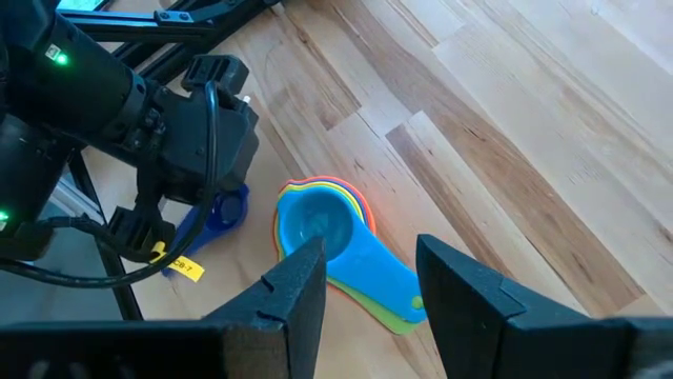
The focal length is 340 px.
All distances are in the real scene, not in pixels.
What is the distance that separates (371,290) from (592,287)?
0.18 m

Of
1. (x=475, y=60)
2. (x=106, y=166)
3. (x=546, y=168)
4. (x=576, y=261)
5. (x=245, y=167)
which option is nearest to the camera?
(x=245, y=167)

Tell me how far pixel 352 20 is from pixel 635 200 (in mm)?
316

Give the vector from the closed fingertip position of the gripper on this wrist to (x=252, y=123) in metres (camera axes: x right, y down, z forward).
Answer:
(-0.075, -0.067, 0.137)

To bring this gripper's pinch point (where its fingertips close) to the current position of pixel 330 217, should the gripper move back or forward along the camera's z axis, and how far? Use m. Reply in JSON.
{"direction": "forward", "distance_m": 0.163}

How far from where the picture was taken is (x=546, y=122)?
0.30 m

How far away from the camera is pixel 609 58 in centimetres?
30.1

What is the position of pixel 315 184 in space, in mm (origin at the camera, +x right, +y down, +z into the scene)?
(-21, -5, 272)

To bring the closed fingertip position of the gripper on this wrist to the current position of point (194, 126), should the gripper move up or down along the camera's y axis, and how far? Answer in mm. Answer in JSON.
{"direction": "up", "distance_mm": 63}

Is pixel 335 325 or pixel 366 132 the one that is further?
pixel 366 132

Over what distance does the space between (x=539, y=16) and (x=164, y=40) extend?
38.7cm

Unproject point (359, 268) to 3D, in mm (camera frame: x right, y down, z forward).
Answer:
(13, 57, 249)

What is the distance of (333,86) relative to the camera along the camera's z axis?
1.187 ft

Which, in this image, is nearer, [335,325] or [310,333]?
[310,333]

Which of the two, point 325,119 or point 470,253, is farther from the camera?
point 325,119

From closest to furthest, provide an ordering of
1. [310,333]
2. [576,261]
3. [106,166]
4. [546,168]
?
[310,333]
[576,261]
[546,168]
[106,166]

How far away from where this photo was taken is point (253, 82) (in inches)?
15.26

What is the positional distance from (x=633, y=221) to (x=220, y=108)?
1.086 ft

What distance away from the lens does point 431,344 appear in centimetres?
28.7

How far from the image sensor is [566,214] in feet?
0.93

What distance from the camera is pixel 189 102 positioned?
24.0 cm

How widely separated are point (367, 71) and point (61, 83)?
0.26 metres

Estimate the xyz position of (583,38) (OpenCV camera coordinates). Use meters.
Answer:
(0.222, -0.140, 0.311)

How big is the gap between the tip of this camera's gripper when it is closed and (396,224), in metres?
0.21

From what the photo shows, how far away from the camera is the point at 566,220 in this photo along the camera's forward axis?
283 millimetres

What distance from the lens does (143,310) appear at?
1.183 feet
